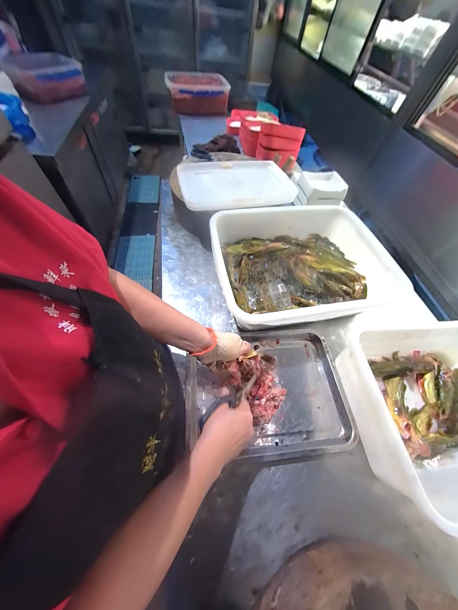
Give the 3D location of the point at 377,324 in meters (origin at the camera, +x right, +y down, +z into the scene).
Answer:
(0.304, 0.039, 0.406)

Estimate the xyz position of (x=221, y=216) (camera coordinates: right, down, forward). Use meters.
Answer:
(-0.021, -0.246, 0.549)

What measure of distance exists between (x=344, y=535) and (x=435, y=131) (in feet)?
7.577

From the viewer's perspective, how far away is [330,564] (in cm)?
27.5

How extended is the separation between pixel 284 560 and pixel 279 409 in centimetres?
21.4

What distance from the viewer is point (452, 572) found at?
324mm

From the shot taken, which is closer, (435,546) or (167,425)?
(167,425)

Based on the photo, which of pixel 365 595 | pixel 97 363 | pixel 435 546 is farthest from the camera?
pixel 435 546

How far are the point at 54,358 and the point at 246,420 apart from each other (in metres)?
0.280

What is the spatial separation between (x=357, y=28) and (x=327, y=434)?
2605mm

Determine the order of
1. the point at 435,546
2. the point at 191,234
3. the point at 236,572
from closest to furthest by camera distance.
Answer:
the point at 236,572 → the point at 435,546 → the point at 191,234

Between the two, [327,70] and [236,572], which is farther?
[327,70]

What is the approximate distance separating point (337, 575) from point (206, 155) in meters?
1.076

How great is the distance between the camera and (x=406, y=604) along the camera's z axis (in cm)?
23.5

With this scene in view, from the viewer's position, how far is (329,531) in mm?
336

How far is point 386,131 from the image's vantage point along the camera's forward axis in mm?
1107

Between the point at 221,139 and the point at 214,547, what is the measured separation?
1.341 metres

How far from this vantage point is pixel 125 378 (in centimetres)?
19.1

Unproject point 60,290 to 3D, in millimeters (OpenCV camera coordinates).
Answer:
(-147, -13, 172)

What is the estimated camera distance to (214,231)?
1.601 ft

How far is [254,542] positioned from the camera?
32.7cm

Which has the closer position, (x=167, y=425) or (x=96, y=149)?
(x=167, y=425)

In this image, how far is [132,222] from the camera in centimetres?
191.8
